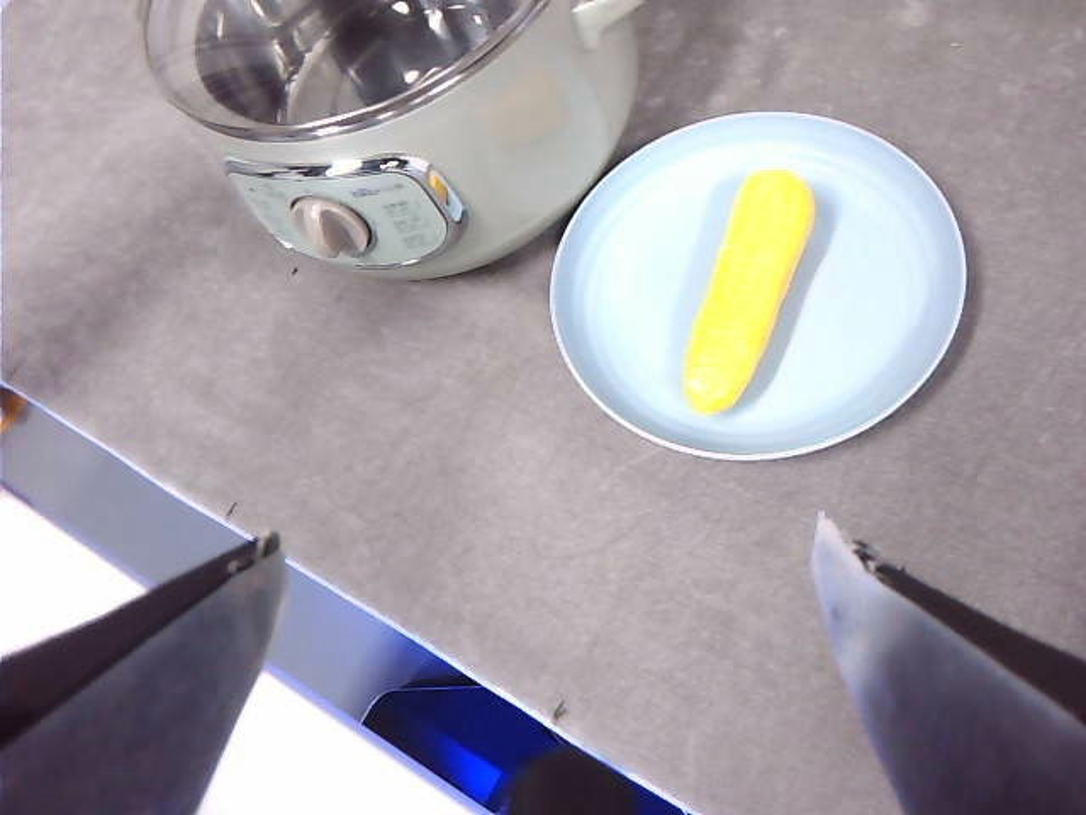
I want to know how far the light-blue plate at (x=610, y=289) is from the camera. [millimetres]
I'd estimate 420 mm.
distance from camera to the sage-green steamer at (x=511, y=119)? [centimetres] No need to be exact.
Maybe 36 cm.
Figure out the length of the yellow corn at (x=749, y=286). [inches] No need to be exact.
Looks like 5 in.
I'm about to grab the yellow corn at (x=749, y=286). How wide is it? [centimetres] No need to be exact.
4 cm wide.
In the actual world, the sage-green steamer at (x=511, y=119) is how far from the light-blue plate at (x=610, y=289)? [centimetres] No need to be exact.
They're about 11 cm apart.
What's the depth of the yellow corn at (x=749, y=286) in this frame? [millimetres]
363 mm from the camera.
